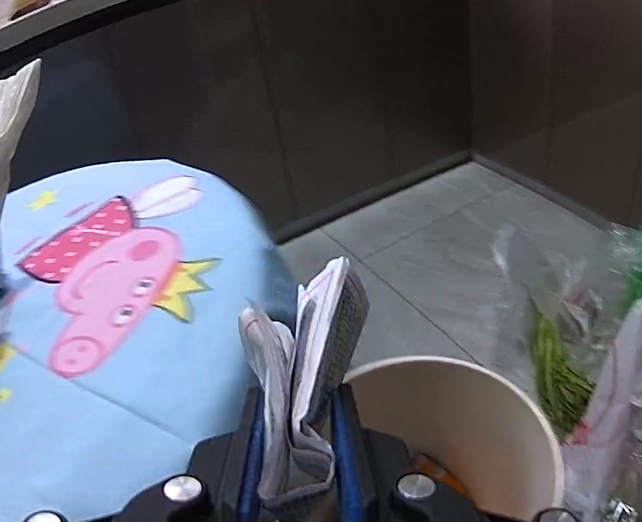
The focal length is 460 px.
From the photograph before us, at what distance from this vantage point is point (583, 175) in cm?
113.9

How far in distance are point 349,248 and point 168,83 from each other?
2.073 ft

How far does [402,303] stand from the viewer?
1062mm

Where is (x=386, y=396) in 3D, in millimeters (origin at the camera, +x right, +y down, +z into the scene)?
(54, 110, 365)

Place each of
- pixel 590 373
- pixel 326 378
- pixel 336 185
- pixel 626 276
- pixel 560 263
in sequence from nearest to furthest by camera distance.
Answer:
1. pixel 326 378
2. pixel 626 276
3. pixel 590 373
4. pixel 560 263
5. pixel 336 185

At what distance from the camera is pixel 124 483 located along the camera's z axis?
0.619 feet

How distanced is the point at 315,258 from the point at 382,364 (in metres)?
0.896

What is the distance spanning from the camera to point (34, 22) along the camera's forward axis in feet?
2.275

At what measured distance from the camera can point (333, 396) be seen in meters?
0.114

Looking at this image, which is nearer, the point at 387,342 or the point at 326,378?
the point at 326,378

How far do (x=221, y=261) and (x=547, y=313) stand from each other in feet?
2.590

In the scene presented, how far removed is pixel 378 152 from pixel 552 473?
1.154m

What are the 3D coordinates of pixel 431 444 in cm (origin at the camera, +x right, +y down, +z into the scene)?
(10.6, 17.2, 40.5)

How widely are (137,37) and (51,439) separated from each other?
871mm

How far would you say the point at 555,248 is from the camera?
1.134 metres

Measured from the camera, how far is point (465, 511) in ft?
0.220

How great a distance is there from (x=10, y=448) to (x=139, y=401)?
0.299 feet

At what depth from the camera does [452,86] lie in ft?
4.381

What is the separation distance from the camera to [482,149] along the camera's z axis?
1466mm

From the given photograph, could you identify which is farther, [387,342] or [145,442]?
[387,342]

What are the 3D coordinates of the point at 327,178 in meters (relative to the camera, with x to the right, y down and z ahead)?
(0.017, -0.229, 1.269)

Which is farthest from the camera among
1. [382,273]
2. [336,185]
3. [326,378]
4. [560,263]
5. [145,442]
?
[336,185]

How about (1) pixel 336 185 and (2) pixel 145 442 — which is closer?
(2) pixel 145 442
